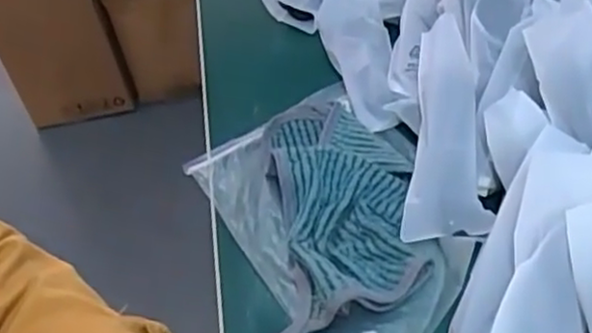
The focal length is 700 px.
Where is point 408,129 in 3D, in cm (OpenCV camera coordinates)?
(8.5, -2.8, 52.9)

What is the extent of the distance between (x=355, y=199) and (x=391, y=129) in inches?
3.50

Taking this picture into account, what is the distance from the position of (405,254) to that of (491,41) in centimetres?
16.1

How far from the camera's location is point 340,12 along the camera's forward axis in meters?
0.602

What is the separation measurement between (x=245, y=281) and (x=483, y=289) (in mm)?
150

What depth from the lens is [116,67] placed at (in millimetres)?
1618

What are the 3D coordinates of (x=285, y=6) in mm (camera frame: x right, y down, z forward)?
(-9, -140, 612)

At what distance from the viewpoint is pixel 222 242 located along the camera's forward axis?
1.552 feet

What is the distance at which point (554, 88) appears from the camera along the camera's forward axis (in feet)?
1.426

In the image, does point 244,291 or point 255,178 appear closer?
point 244,291

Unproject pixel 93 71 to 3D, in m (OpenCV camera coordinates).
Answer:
(-0.441, -0.206, 1.541)

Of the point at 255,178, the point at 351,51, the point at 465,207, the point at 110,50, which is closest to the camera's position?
the point at 465,207

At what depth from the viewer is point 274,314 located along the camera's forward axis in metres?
0.435

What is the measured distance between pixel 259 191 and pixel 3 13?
1.113 meters

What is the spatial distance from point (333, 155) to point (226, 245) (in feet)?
0.306

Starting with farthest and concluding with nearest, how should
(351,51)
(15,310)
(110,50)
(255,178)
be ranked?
(110,50)
(351,51)
(255,178)
(15,310)

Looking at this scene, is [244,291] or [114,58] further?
[114,58]

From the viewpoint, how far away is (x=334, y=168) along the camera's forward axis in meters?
0.472

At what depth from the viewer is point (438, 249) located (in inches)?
17.38

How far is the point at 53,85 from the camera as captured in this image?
61.17 inches

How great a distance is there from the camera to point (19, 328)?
33.7 cm

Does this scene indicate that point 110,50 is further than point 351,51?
Yes

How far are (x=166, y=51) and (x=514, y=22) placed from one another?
120.6cm
